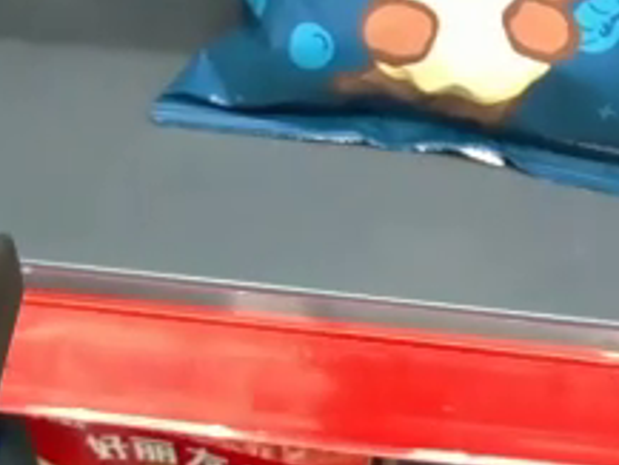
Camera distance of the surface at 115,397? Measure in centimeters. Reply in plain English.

In this image, the depth of the surface at 115,397 is roughly 28.8 cm.

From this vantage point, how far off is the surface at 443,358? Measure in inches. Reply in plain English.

The distance between the lens and the surface at 443,358 is 10.7 in.

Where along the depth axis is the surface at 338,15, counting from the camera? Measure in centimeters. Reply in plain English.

The distance from the camera to the surface at 338,15 is 30.2 cm.

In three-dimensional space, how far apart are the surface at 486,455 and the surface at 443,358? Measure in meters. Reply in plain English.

The surface at 486,455 and the surface at 443,358 are 0.035 m apart.

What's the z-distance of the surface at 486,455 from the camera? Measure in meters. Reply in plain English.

The camera sees the surface at 486,455 at a depth of 0.280 m.

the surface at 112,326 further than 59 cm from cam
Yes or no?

no

